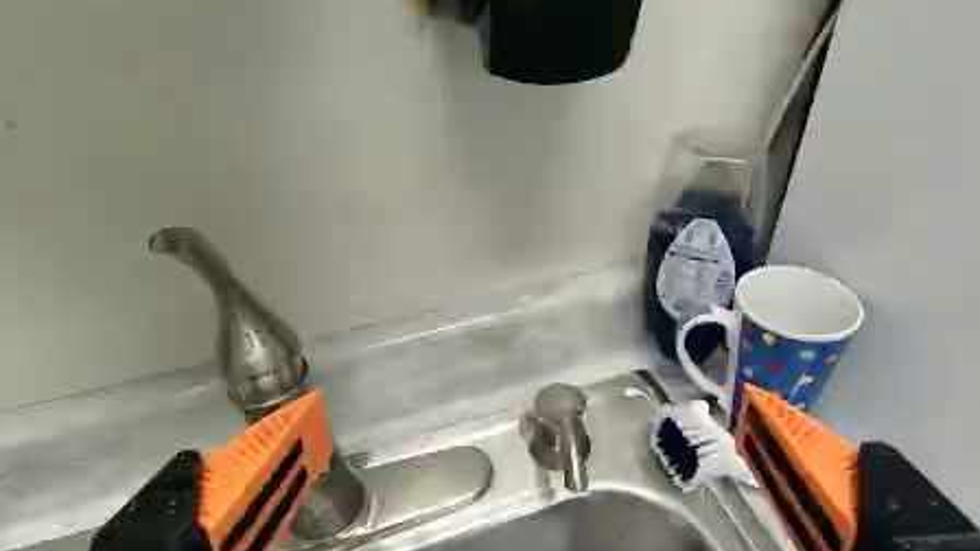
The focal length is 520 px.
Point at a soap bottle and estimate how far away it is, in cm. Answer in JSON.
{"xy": [714, 189], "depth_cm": 40.2}
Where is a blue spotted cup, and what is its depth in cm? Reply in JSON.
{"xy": [797, 315], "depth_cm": 39.4}
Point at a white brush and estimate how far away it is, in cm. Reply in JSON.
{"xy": [694, 447], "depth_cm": 40.1}
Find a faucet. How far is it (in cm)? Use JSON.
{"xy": [261, 364], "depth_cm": 30.6}
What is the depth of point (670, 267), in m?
0.45
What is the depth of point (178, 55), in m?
0.30
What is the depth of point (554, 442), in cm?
44.6
